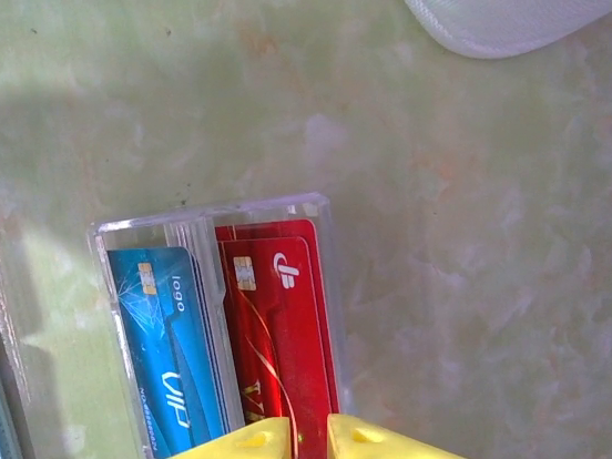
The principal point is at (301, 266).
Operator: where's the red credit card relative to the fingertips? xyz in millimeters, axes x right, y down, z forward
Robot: (-10, -26, 33)
